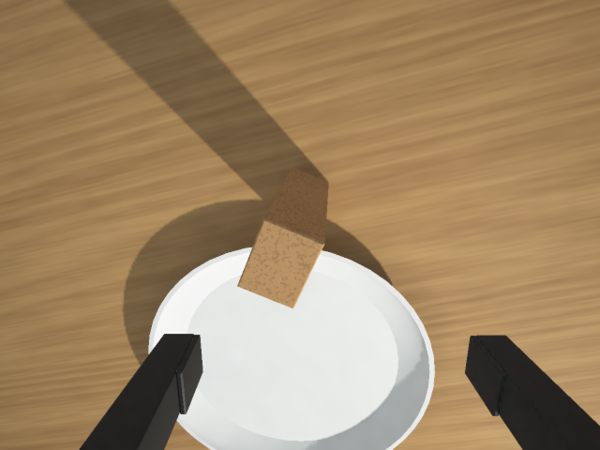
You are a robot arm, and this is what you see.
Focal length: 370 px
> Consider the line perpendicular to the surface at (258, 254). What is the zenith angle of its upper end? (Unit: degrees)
0°
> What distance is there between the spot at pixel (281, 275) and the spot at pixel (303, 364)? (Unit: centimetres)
20.5 centimeters
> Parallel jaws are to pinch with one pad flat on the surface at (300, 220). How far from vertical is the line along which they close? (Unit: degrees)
90°
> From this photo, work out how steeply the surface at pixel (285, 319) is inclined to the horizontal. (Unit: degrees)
0°
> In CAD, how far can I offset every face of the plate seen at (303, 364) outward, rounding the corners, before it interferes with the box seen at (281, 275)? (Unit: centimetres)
1.0 centimeters
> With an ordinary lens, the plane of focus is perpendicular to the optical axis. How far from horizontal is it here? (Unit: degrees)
21°
